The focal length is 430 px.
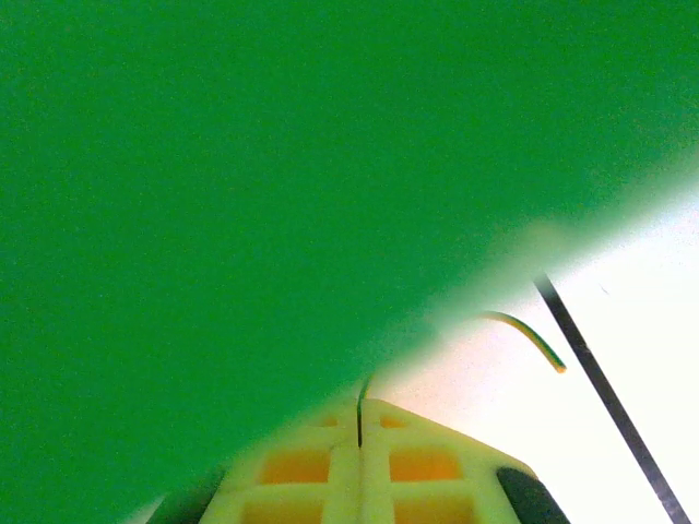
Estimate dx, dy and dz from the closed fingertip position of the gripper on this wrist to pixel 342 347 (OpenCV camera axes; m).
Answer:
(-0.003, -0.014, 0.010)

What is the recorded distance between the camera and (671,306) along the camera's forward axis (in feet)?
0.35

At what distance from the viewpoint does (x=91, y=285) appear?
4.09 inches

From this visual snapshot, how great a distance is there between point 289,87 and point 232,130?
19 millimetres

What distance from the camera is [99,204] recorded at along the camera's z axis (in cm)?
10.7

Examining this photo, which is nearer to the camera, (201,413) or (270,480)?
(270,480)

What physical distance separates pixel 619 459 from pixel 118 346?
122mm

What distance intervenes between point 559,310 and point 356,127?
69 millimetres

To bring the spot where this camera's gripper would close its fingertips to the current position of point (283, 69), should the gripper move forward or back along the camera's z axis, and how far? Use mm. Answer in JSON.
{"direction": "forward", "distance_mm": 20}

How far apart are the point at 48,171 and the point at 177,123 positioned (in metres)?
0.03

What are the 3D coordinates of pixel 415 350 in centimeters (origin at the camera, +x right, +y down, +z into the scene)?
(1.6, 2.1, 10.4)

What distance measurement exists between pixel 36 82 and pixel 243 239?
6.9 cm

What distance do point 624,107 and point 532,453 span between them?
9.4 centimetres

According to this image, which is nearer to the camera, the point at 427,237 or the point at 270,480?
the point at 270,480

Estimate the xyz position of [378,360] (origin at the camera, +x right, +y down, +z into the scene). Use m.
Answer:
(0.007, 0.023, 0.103)

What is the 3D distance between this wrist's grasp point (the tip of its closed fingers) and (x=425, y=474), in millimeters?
24

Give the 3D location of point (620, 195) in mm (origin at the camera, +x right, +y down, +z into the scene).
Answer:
(72, -18, 112)

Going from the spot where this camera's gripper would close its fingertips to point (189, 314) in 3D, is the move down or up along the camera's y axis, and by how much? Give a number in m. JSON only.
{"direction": "up", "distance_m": 0.022}

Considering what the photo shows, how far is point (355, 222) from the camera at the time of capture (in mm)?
108

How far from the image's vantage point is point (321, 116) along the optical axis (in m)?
0.11

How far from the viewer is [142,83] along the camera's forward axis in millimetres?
112

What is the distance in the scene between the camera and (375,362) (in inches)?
4.06

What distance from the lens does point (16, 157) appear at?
0.356ft

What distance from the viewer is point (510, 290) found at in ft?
0.35

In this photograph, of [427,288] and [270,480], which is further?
[427,288]
